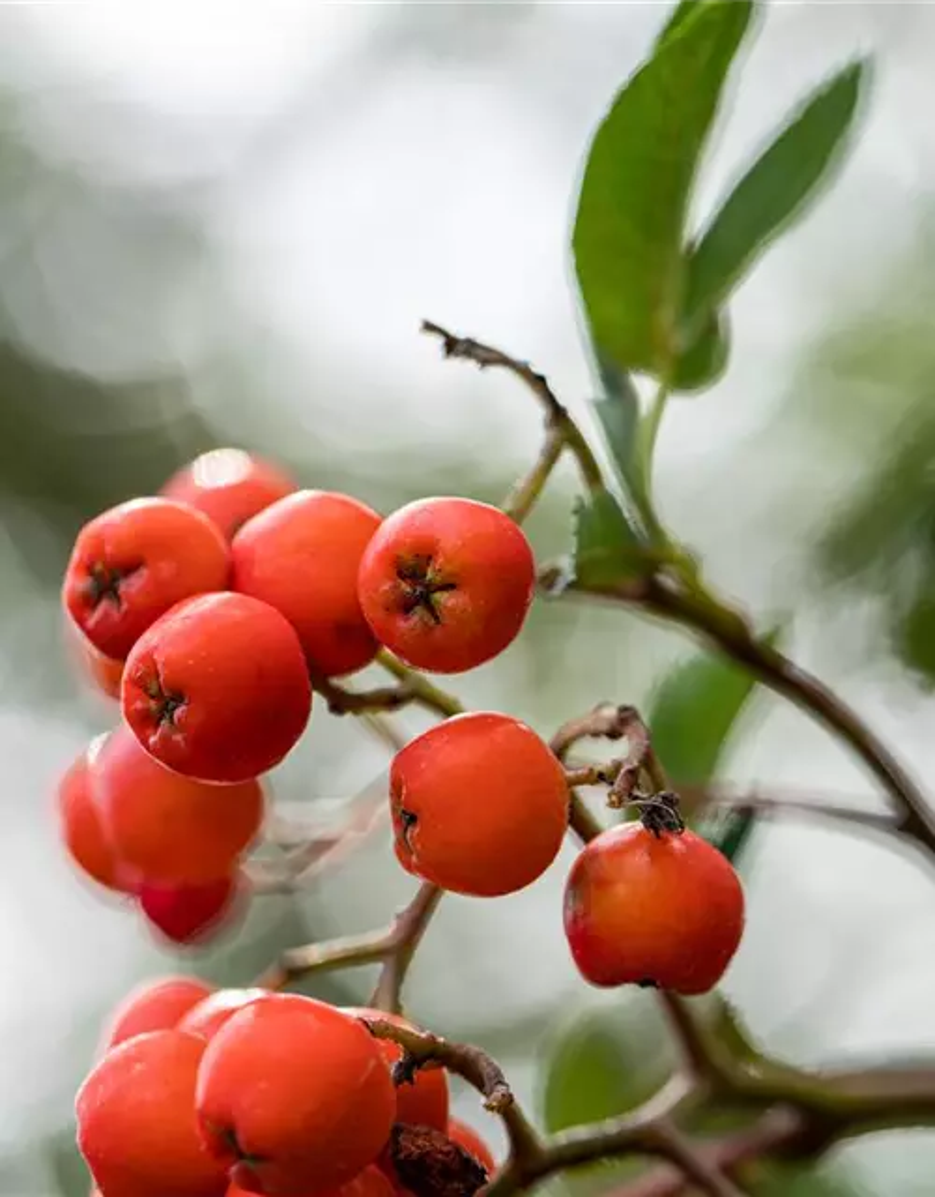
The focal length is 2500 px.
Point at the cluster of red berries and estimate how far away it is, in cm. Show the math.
Pixel: (255, 655)
Endpoints: (64, 823), (472, 502)
Size in the image = sqrt((472 - 64)^2 + (823 - 502)^2) = 519 px
Real size: about 2.7 cm
Distance from the camera = focal length * real size / size in the image = 2500 * 2.7 / 519 = 13.0 cm
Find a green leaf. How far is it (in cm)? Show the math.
Pixel: (771, 193)
Endpoints: (685, 317), (863, 64)
Size in the image = sqrt((863 - 685)^2 + (317 - 64)^2) = 309 px
Real size: about 1.8 cm
Distance from the camera = focal length * real size / size in the image = 2500 * 1.8 / 309 = 14.6 cm
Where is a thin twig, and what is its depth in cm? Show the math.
Pixel: (535, 386)
Endpoints: (423, 320), (603, 477)
Size in the image = sqrt((603 - 423)^2 + (477 - 320)^2) = 239 px
Real size: about 1.3 cm
Distance from the camera = focal length * real size / size in the image = 2500 * 1.3 / 239 = 13.6 cm
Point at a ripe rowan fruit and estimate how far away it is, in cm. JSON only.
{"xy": [217, 689], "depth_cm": 12.3}
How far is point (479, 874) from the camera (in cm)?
12.2
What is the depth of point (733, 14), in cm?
14.1
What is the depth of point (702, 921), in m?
0.123
